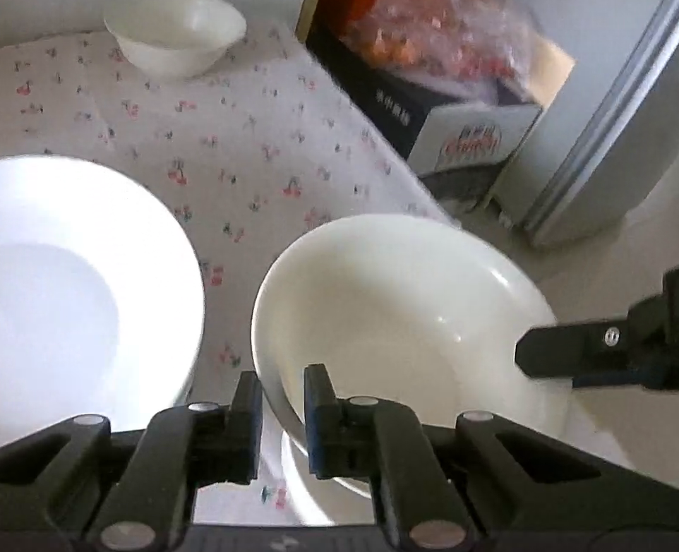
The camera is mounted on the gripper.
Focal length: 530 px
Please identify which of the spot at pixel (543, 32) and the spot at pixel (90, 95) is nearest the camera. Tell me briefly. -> Should be the spot at pixel (90, 95).
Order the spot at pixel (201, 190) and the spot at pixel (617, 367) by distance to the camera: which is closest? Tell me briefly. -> The spot at pixel (617, 367) is in front.
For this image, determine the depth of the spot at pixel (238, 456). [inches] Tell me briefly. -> 3.8 inches.
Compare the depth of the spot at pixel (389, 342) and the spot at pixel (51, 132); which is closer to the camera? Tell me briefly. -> The spot at pixel (389, 342) is closest.
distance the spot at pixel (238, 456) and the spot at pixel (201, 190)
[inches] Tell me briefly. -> The distance is about 9.8 inches.
